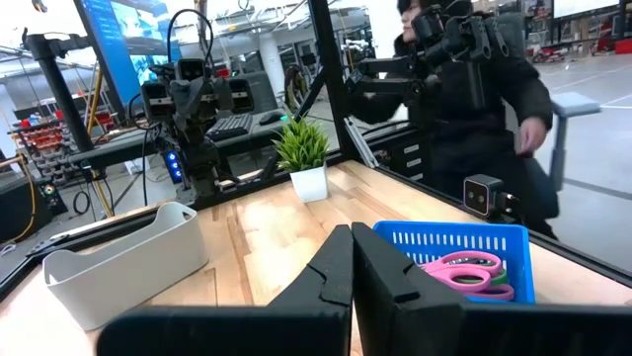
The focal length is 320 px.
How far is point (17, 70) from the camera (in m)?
4.150
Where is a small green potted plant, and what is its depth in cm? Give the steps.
Position in the image: (301, 146)
Edges: (295, 121), (316, 199)
Size in the image = √((316 − 295)² + (199 − 121)²) = 81 px
Real size ≈ 15.3 cm
Depth = focal length × real size ÷ size in the image = 320 × 15.3 ÷ 81 = 60.4 cm
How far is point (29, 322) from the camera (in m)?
0.460
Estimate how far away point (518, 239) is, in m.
0.302
